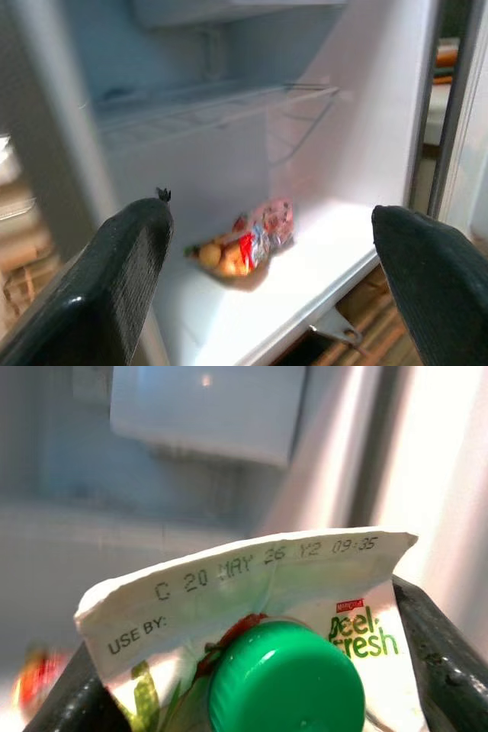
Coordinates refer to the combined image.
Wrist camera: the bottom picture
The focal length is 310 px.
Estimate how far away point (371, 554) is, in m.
0.073
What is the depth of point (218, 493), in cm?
53.4
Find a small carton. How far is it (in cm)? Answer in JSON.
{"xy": [259, 610], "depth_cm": 6.9}
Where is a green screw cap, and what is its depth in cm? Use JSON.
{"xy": [287, 686], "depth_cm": 5.9}
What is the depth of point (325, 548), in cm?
6.8
